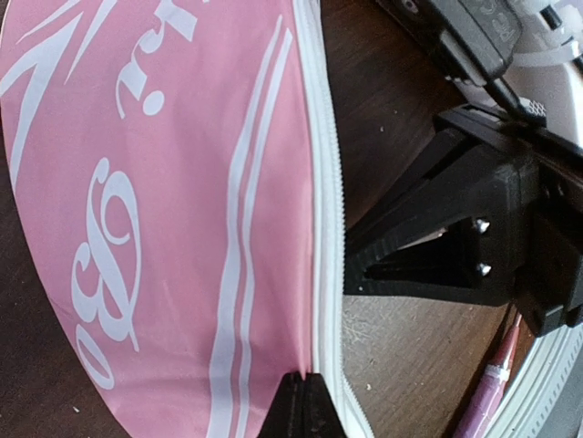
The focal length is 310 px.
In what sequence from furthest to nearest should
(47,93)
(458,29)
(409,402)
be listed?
(409,402) > (47,93) > (458,29)

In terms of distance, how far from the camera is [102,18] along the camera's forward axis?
152mm

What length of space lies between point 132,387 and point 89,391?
0.03m

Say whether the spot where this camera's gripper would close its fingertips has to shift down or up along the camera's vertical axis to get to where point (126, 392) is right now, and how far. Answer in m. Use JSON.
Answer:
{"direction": "down", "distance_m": 0.043}

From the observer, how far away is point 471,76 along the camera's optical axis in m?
0.07

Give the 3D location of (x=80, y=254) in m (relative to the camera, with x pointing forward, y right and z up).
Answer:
(0.145, -0.126, -0.015)

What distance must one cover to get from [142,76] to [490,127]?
0.627 feet

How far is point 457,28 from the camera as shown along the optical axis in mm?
64

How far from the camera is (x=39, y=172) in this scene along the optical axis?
0.455ft

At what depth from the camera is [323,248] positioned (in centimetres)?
9.0

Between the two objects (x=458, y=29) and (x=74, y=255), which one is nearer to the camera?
(x=458, y=29)

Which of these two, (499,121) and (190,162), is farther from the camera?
(190,162)

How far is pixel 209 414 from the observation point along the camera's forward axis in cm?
14.7

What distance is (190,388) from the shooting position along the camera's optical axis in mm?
151

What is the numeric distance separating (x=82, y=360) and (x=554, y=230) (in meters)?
0.23

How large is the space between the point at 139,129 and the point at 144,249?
0.230 ft

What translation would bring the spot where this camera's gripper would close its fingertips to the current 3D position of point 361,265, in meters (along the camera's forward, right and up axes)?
(0.022, 0.022, 0.039)

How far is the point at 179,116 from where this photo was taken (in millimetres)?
160

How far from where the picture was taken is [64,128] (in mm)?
146

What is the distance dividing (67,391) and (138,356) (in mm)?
61

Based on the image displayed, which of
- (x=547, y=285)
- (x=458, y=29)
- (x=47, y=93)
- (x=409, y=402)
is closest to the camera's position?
(x=458, y=29)

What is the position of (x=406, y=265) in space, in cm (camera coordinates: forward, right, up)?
(12.4, 4.6, -1.5)

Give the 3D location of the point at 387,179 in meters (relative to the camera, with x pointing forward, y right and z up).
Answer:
(0.205, 0.061, 0.034)

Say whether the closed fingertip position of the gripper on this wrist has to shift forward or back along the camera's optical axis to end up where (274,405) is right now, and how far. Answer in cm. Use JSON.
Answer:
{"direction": "back", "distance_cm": 2.1}

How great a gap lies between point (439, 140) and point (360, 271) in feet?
0.21

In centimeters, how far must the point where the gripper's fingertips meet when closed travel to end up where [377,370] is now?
12.0

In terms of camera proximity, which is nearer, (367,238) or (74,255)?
(367,238)
